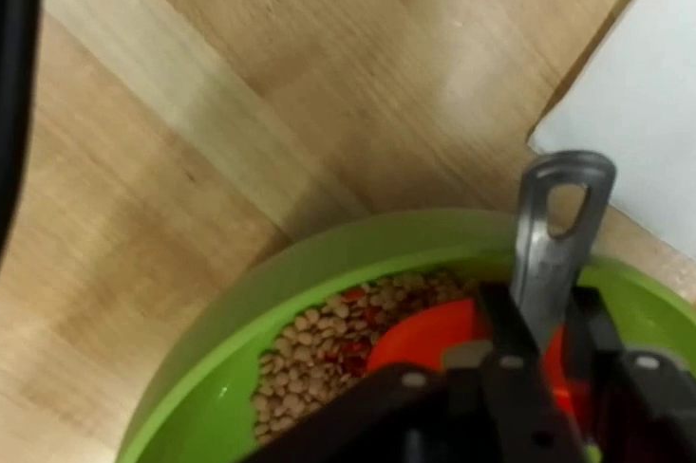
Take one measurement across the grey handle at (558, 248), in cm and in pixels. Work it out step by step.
True size ≈ 1.7 cm
Endpoints: (517, 235), (588, 258)
Apparent size = √((588 - 517)² + (258 - 235)²) = 75 px
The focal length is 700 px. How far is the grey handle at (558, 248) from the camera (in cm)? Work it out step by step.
Depth = focal length × true size / apparent size = 700 × 1.7 / 75 = 15.9 cm
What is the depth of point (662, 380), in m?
0.123
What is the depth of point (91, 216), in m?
0.223
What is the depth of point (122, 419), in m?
0.254
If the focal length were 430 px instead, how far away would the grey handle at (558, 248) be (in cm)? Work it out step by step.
Depth = focal length × true size / apparent size = 430 × 1.7 / 75 = 9.7 cm
